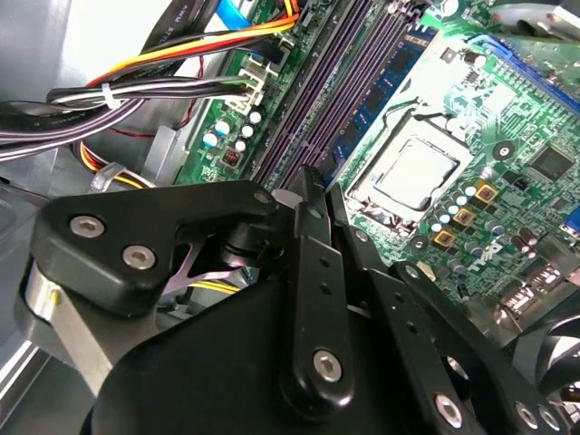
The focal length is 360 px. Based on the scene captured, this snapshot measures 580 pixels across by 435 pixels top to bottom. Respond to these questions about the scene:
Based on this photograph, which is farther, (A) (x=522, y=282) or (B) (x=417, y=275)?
(A) (x=522, y=282)

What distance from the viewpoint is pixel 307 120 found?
19.1 centimetres

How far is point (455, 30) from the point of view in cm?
17.2

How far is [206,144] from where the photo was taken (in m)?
0.195

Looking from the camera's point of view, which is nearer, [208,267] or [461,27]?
[208,267]

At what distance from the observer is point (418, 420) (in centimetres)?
6.3

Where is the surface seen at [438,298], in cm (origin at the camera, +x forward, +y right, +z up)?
(11.2, 4.7, -2.6)

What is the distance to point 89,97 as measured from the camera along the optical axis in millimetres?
134

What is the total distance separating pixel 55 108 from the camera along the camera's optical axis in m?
0.135

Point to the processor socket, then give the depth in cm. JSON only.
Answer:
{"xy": [412, 177], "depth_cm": 20.6}

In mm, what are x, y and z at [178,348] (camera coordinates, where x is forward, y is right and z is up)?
(62, -19, -23)

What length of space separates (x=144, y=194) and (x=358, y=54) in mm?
133

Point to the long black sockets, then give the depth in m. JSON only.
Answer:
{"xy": [352, 90], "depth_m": 0.184}

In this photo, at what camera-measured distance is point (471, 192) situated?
0.207m

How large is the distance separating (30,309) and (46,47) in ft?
0.598

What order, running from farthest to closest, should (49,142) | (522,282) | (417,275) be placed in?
(522,282)
(49,142)
(417,275)

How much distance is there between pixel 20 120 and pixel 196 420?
0.131m

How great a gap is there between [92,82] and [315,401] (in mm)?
137

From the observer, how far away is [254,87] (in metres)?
0.166
